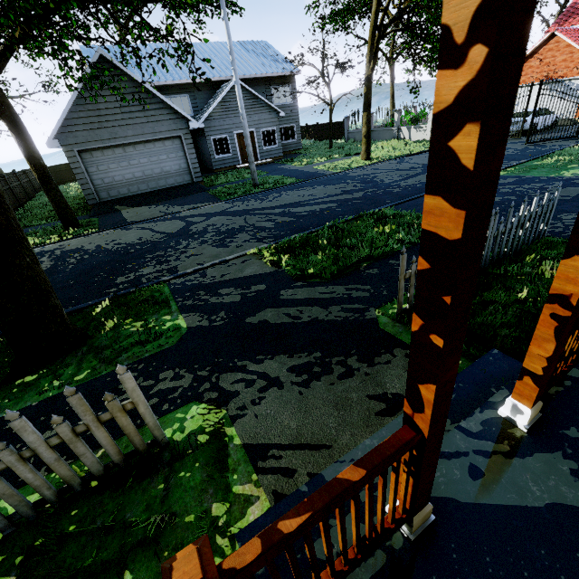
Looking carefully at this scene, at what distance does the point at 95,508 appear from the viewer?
249 centimetres

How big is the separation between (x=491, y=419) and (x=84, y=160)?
18185 mm

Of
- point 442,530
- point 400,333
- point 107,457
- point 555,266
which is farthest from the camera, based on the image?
point 555,266

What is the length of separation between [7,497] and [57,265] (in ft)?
27.2

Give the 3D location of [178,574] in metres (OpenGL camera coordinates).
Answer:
(-0.32, -0.82, -0.84)

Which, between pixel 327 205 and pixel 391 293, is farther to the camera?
pixel 327 205

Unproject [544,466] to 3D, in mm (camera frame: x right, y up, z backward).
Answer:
(1688, -1172, -1919)

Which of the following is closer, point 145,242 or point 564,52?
point 145,242

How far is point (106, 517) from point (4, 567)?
2.36ft

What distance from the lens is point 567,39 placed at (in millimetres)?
19547

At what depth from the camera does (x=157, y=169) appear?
15859 mm

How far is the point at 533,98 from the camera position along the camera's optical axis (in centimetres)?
2239

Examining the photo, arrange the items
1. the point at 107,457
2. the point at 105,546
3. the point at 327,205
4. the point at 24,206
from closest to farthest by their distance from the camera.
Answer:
the point at 105,546, the point at 107,457, the point at 327,205, the point at 24,206

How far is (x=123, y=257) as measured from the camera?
857cm

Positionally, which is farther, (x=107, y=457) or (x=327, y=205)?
(x=327, y=205)

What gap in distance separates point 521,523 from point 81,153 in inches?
732

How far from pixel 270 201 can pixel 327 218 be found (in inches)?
157

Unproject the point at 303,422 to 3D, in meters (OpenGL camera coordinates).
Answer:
(0.14, -1.33, -2.92)

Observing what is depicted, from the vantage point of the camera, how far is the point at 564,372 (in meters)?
2.31

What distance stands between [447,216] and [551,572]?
6.64 ft

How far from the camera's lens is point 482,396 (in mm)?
2639

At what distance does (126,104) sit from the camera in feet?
46.2

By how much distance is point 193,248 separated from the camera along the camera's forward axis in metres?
8.45
